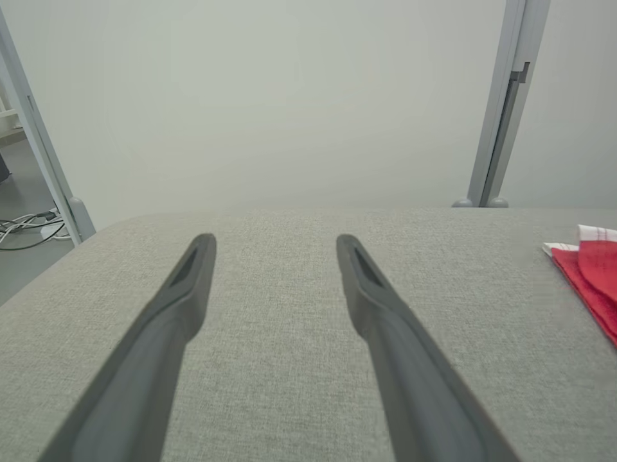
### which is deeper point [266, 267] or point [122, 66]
point [122, 66]

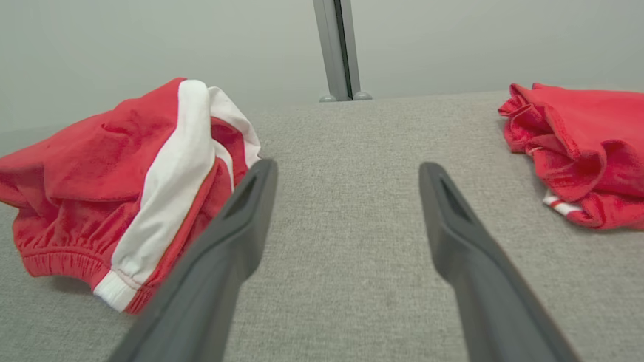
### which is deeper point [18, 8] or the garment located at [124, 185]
point [18, 8]

